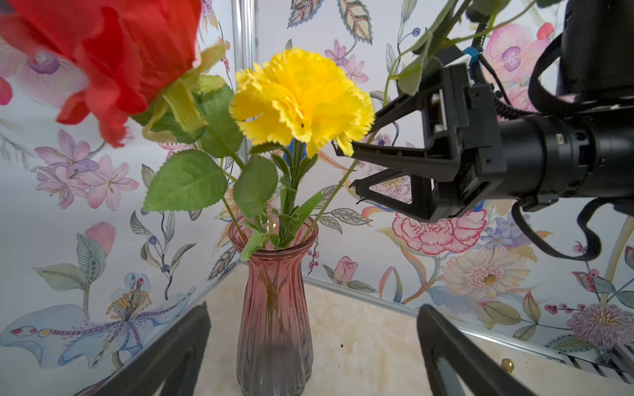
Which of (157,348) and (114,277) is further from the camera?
(114,277)

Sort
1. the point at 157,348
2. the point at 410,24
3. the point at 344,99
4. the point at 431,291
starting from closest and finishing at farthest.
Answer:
1. the point at 157,348
2. the point at 344,99
3. the point at 410,24
4. the point at 431,291

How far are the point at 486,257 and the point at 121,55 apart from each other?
0.551 m

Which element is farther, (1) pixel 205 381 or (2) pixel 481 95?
(1) pixel 205 381

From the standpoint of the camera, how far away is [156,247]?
360mm

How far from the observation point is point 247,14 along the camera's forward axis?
0.444 metres

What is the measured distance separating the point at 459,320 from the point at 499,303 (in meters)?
0.084

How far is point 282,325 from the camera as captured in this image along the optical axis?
0.253 m

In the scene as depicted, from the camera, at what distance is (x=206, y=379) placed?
0.993ft

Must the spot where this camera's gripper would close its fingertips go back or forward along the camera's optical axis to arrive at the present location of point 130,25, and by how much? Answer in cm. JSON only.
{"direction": "back", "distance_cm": 2.5}

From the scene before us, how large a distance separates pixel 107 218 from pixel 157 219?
0.222 ft

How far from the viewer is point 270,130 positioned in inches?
4.08

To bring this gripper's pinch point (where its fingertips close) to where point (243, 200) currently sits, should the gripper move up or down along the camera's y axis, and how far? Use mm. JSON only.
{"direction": "up", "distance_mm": 46}

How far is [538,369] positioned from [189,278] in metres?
0.599

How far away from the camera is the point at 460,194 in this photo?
17.3 centimetres

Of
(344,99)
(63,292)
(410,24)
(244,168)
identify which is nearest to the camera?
(344,99)

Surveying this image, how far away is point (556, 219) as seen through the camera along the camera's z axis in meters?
0.373

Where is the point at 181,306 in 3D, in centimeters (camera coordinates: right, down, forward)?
(-25.1, 20.1, 42.1)

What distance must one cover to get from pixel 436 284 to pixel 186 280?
50.6 cm

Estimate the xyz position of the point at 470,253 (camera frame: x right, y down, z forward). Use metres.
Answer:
(0.304, 0.111, 0.432)

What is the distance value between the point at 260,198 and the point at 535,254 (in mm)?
505

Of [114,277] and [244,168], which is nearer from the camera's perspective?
[244,168]

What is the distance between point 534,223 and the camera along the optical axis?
1.264 ft

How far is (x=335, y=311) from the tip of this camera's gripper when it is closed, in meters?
0.364

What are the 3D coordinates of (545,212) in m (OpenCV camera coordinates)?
(0.393, 0.031, 0.376)

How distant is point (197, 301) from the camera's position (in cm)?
43.4

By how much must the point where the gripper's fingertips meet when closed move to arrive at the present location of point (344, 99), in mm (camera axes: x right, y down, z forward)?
(15, -93, 13)
